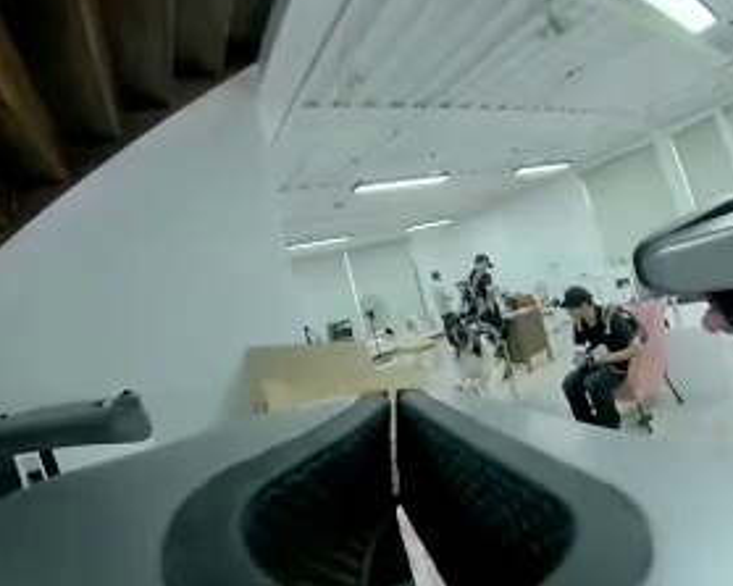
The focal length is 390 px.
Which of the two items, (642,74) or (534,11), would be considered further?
(642,74)

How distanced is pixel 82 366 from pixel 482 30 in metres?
2.631

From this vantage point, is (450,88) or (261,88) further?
(450,88)

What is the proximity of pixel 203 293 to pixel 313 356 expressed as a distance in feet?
1.817

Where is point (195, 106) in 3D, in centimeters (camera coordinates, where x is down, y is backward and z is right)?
(-83.4, -161.3, -80.4)

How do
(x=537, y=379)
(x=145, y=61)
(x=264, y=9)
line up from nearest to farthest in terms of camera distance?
(x=145, y=61) → (x=264, y=9) → (x=537, y=379)

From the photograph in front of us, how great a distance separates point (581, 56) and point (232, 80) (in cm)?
251.1

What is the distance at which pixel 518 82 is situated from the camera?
2697 millimetres

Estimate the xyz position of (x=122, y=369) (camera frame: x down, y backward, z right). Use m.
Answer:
(0.333, -1.470, -0.960)

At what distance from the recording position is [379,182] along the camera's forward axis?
3869 mm

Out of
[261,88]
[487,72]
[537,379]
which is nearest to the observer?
[261,88]

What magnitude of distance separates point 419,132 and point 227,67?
200.1cm

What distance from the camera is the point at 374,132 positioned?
3048 millimetres

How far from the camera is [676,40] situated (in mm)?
2032

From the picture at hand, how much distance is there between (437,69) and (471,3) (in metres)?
0.648

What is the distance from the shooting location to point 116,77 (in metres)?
1.191

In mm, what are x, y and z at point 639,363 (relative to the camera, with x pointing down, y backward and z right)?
(589, -2575, 1954)

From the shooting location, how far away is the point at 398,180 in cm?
395.9

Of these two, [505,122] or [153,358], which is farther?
[505,122]

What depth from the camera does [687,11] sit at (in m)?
1.376

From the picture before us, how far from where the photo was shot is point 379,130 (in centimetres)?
299.9

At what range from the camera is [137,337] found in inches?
59.23

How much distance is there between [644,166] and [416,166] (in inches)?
131.20
